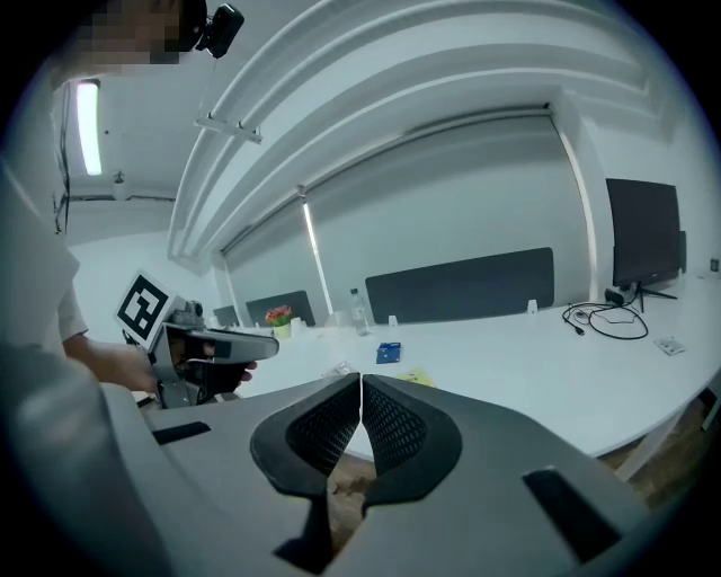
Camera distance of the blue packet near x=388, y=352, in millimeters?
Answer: 569 mm
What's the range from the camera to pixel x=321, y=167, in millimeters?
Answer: 1007 mm
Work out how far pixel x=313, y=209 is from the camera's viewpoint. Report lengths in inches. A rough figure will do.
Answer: 47 in
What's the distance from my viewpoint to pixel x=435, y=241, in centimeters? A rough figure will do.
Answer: 87 cm
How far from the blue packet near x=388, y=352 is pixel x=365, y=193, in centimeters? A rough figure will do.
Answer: 93 cm
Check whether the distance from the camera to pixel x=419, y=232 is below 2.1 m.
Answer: Yes
